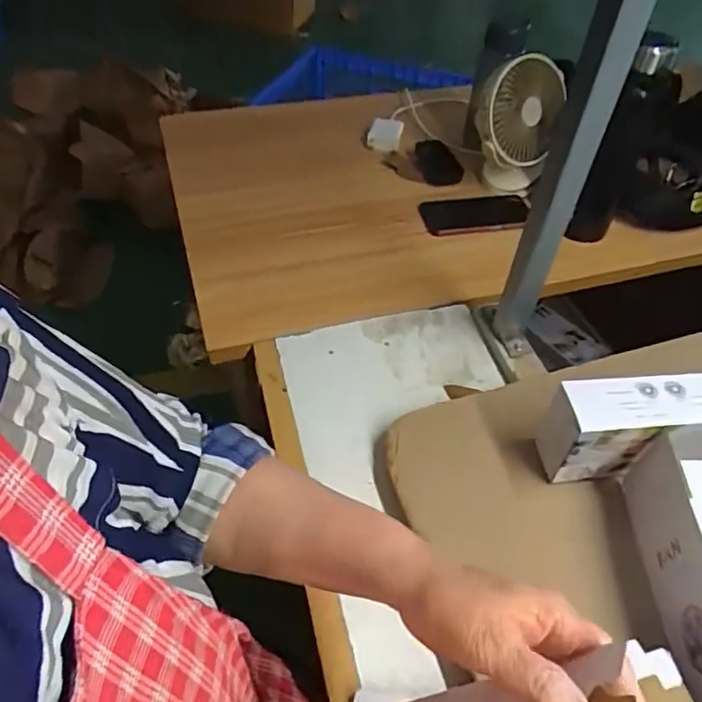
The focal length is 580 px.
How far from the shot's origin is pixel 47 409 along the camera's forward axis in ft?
0.769

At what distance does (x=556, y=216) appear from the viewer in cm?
54.4

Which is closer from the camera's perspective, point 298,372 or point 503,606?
point 503,606

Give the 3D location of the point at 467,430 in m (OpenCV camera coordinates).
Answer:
(0.117, 0.079, 0.582)

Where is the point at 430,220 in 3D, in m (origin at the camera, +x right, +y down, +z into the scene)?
(0.118, -0.195, 0.868)

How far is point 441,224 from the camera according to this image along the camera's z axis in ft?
2.829

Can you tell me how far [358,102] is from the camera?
1171mm

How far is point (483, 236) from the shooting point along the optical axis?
85.2 centimetres

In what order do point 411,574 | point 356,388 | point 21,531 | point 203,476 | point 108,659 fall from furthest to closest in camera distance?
point 356,388 → point 203,476 → point 411,574 → point 108,659 → point 21,531

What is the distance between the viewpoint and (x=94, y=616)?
23.3cm

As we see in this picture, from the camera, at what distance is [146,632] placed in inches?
10.05

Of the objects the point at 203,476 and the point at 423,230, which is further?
the point at 423,230

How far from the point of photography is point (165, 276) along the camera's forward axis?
2.029 meters

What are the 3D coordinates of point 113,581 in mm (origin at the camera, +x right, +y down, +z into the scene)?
(-100, 97, 244)

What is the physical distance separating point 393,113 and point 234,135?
0.995 feet

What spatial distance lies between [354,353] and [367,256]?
0.168 m

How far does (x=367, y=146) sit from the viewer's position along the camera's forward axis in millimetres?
1038

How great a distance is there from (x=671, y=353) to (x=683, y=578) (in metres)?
0.294

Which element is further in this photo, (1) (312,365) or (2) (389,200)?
(2) (389,200)

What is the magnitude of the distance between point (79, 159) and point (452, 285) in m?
1.917

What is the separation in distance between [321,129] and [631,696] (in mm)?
1042

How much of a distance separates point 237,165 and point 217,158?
0.140 ft

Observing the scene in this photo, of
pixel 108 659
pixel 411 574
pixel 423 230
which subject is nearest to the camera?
pixel 108 659
